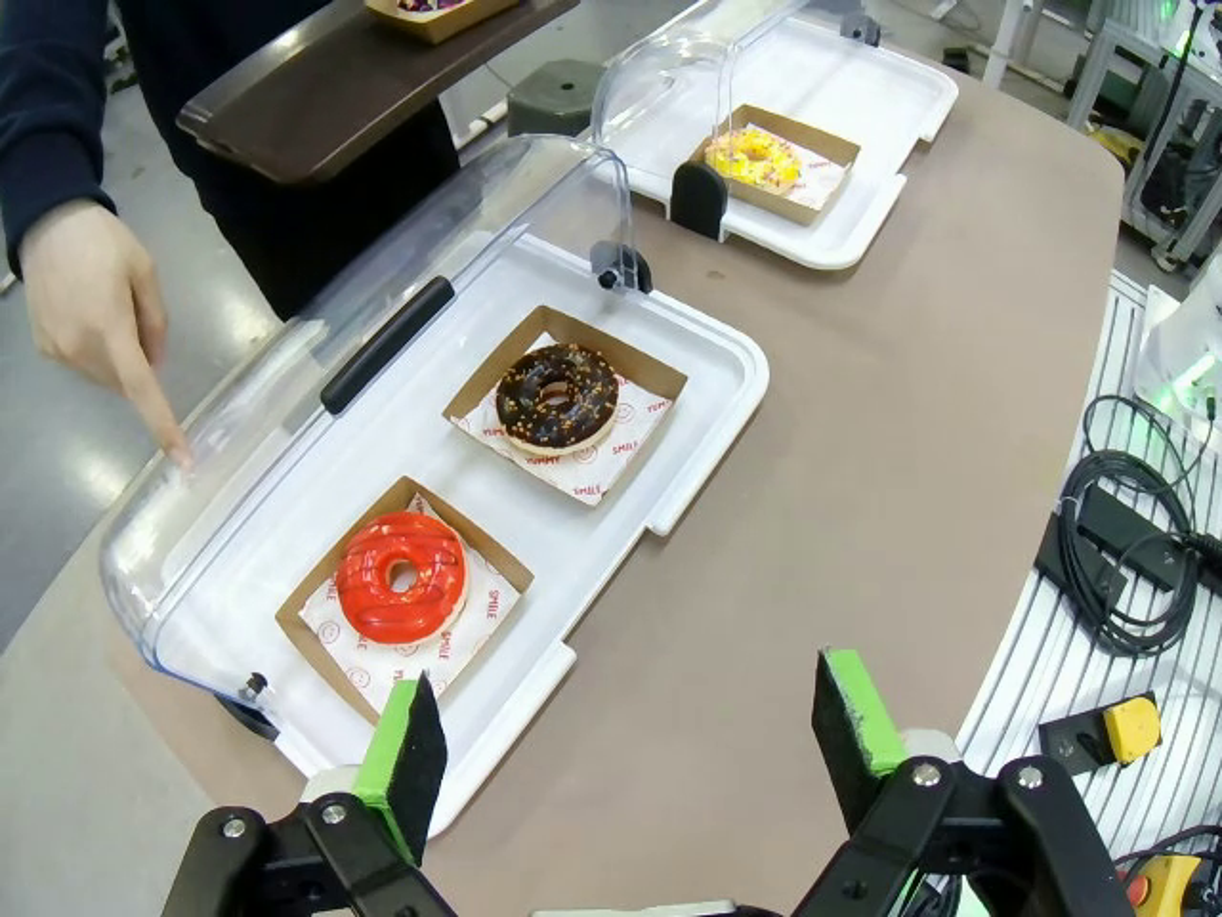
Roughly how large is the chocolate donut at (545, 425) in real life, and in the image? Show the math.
Physical span: about 9.1 cm
Edges: (497, 399), (617, 399)
Span in pixels = 617 - 497 = 120 px
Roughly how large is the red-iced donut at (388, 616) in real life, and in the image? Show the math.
Physical span: about 9.0 cm
Edges: (401, 512), (401, 642)
Span in pixels = 642 - 512 = 130 px
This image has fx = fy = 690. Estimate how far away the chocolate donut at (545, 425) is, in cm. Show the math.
Distance from the camera = focal length * physical span / span in pixels = 690 * 9.1 / 120 = 52.3 cm
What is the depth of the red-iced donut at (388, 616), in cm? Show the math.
Distance from the camera = focal length * physical span / span in pixels = 690 * 9.0 / 130 = 47.8 cm
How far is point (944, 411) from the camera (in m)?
0.53
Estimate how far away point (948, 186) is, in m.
0.66
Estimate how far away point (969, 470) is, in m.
0.51
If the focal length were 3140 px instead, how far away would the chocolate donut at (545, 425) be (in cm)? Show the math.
Distance from the camera = focal length * physical span / span in pixels = 3140 * 9.1 / 120 = 238.1 cm
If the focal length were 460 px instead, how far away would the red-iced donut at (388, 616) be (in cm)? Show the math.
Distance from the camera = focal length * physical span / span in pixels = 460 * 9.0 / 130 = 31.8 cm
